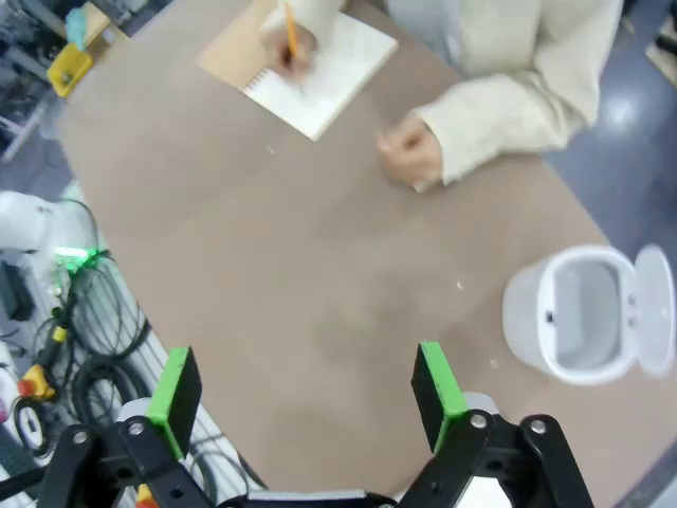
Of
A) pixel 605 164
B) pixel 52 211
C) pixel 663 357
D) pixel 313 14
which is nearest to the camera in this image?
pixel 663 357

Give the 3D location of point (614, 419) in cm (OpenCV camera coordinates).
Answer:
(39.5, 22.4, 41.7)

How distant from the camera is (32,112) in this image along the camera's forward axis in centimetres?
172.0

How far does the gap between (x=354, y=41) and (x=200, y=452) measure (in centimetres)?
76.9

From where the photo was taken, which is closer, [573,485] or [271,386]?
[573,485]

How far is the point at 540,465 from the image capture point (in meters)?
0.080

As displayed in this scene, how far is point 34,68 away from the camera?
1.452 metres

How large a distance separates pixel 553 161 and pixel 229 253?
1341mm

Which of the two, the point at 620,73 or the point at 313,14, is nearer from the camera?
the point at 313,14

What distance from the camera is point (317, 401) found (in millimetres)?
485

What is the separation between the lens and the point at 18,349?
2.295 ft

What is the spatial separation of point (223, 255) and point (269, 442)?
271mm

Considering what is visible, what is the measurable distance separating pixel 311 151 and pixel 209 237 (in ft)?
0.620

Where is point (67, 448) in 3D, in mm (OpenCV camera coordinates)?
(-74, 50, 77)

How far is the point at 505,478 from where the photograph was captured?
0.095 meters

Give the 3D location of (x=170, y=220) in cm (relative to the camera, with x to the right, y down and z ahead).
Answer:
(-25.5, -6.5, 54.5)

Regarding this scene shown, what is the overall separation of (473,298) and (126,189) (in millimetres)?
559

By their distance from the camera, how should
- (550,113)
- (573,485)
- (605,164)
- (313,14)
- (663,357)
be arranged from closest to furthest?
(573,485) → (663,357) → (550,113) → (313,14) → (605,164)

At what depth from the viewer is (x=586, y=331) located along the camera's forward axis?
16.83 inches

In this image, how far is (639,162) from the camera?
49.36 inches

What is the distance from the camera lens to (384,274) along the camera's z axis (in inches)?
19.27

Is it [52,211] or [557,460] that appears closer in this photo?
[557,460]

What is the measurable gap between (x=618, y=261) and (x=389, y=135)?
27.7 centimetres
